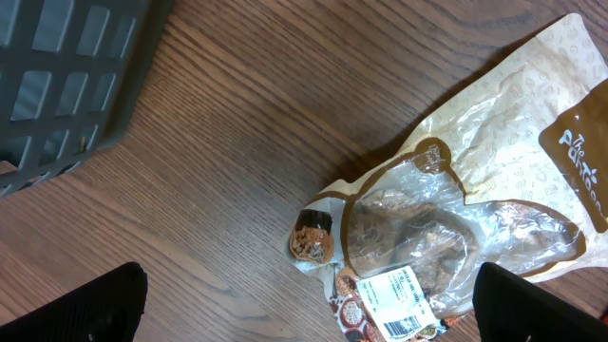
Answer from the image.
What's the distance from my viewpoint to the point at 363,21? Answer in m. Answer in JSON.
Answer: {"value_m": 0.202}
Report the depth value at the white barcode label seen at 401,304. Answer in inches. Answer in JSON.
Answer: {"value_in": 8.2}
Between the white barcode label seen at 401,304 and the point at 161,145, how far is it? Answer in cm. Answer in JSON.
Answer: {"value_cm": 21.9}
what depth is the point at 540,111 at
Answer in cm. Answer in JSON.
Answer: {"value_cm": 17.2}
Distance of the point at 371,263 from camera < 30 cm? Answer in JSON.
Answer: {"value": true}
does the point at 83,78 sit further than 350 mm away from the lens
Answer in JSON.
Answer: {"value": false}
